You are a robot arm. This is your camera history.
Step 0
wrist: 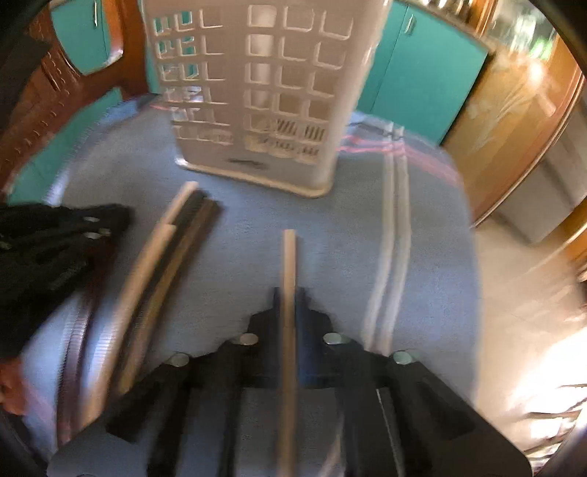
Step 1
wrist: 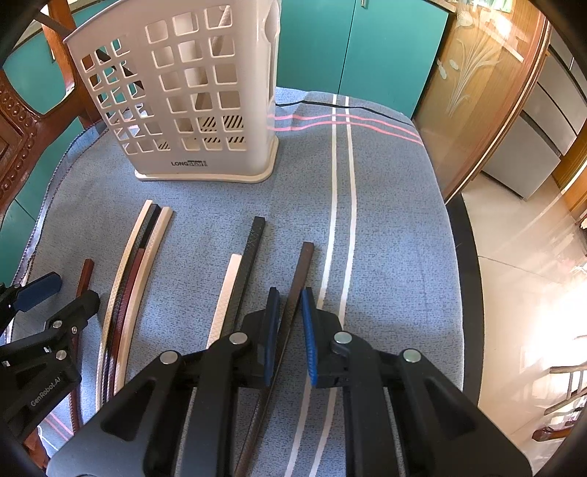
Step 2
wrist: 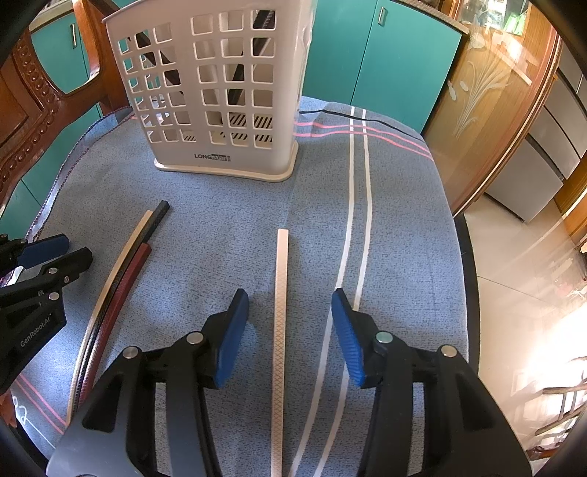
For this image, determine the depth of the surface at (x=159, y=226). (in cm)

Approximately 14.7 cm

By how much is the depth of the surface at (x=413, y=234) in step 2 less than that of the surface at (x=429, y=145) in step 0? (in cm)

6.3 cm

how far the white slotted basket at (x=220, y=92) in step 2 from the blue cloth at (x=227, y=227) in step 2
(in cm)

Approximately 9.1 cm

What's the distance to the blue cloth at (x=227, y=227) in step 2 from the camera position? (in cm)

Approximately 14.9 cm

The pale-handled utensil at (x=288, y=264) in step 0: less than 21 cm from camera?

Yes

